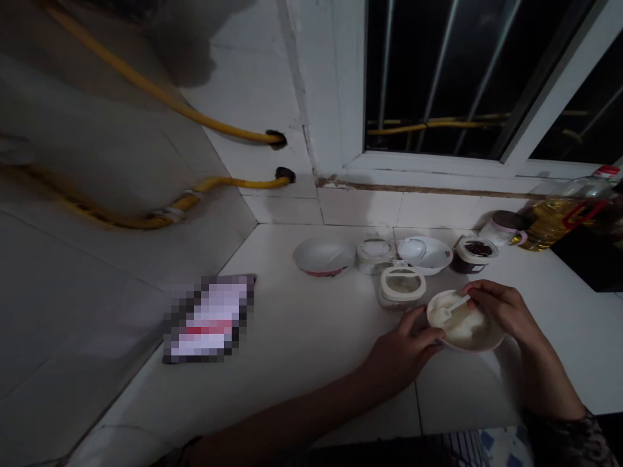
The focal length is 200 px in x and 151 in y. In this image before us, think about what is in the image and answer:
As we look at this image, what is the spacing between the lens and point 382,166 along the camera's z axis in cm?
43.4

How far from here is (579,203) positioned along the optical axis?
0.873 ft

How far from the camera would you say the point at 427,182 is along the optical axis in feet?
1.392

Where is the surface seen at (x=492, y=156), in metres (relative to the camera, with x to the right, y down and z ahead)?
(0.414, -0.252, 0.375)

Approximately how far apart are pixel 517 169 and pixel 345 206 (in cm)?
43.4

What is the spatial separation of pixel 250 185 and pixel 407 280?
0.421 metres

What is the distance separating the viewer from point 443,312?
0.280 meters

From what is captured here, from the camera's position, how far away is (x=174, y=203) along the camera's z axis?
0.400 m

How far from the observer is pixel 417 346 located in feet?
0.762

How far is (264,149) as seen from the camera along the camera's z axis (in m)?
0.445

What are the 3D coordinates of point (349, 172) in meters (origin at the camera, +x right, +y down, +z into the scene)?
(0.082, -0.183, 0.463)

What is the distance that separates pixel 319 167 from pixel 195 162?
0.656 ft

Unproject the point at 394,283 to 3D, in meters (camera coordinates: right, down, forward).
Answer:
(0.153, 0.131, 0.371)

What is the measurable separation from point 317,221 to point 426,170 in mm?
326

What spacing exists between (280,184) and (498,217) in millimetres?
540

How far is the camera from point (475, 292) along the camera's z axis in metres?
0.245

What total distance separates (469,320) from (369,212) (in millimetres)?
379

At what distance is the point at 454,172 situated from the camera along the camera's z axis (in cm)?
39.2
